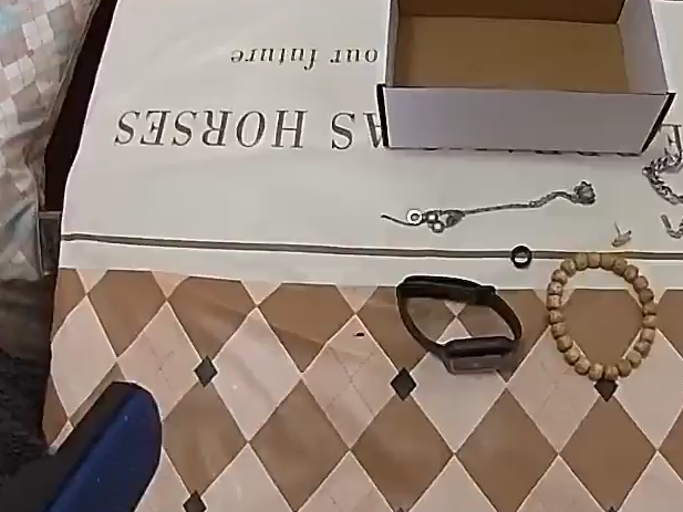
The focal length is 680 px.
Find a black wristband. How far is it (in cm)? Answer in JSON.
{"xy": [469, 354], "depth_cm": 35.9}
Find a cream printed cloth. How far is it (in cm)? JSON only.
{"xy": [236, 259], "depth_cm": 41.3}
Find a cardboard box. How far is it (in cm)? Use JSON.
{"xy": [506, 49], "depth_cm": 48.8}
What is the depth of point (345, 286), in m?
0.408
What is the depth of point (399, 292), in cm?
39.9
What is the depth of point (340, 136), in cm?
45.5
